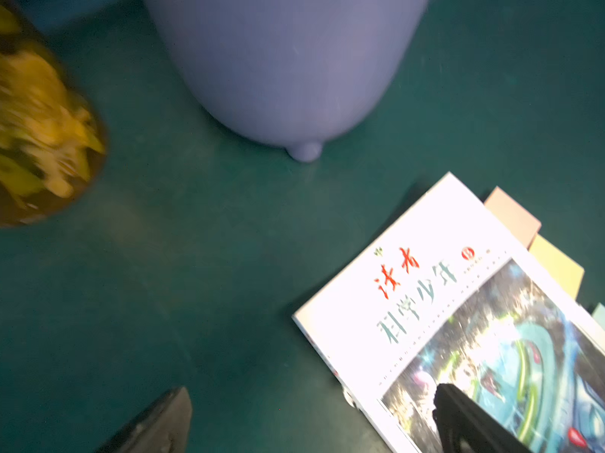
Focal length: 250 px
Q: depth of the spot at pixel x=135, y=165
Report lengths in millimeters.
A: 234 mm
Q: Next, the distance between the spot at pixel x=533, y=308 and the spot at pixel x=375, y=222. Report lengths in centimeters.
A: 14.6 cm
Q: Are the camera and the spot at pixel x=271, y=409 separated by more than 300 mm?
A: No
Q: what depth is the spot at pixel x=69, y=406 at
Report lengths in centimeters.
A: 17.6 cm
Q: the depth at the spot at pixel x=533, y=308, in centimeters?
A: 20.1 cm
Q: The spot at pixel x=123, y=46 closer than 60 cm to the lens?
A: Yes
